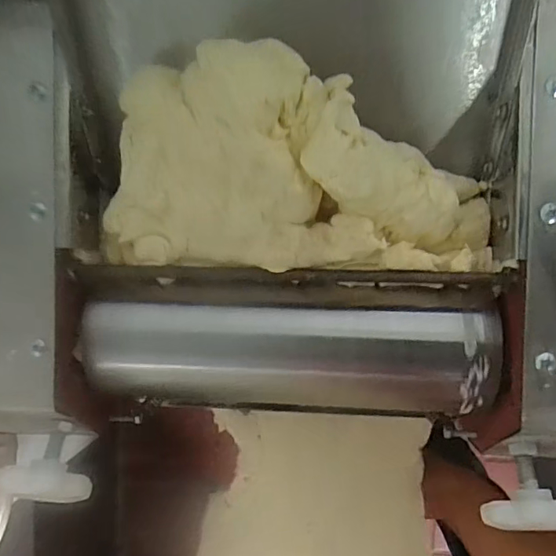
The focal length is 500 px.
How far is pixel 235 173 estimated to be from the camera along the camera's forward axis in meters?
0.303

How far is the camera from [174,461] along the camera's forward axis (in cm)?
123.9

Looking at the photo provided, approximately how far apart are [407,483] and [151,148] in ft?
1.340

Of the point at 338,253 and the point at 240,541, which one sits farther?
the point at 240,541

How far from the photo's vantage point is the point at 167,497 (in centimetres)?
122.7

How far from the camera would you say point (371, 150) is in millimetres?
308

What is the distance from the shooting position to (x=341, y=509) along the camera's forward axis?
1.636 feet

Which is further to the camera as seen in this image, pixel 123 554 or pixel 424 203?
pixel 123 554

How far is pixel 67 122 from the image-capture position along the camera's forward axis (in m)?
0.337

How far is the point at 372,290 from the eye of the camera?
371 mm

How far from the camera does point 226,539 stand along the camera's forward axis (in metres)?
0.496

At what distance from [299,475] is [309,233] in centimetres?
28.5

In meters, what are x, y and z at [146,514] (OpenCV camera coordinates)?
(-0.319, 0.574, 1.212)

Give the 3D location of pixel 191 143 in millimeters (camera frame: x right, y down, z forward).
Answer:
(-53, -82, 304)

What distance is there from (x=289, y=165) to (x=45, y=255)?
0.592 ft

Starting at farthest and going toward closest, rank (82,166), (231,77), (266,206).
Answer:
1. (82,166)
2. (266,206)
3. (231,77)

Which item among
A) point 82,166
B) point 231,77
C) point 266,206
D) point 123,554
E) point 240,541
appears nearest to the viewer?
point 231,77

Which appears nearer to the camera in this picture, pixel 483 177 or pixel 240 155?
pixel 240 155

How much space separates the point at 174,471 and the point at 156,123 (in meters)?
1.104

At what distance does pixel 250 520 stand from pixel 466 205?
355mm

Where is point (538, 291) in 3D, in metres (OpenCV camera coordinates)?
(0.169, 0.009, 0.324)

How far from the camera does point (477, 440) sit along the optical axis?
1.354 feet

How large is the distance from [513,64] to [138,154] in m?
0.248
